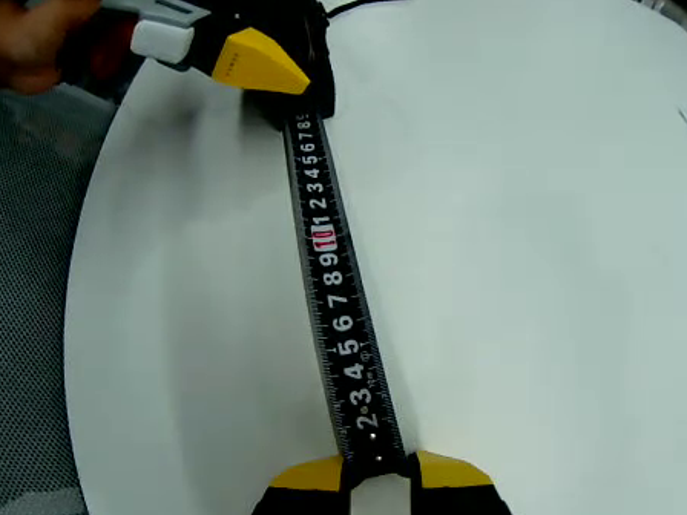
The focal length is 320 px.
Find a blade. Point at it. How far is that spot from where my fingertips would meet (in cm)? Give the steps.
Where the fingertips would meet: pixel (392, 450), depth ≈ 12.5 cm
Blade: pixel (339, 291), depth ≈ 12.6 cm
Ahead = object depth − fingertip depth = 12.6 − 12.5 = 0.1 cm
Right of the fingertips ≈ -2.1 cm
Down from the fingertips ≈ -6.6 cm
Straight-line distance = √(ahead² + right² + down²) = √(0.1² + (-2.1)² + (-6.6)²) = 6.9 cm
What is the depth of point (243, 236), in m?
0.153
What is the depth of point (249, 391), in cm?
13.3
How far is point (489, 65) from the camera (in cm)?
18.4
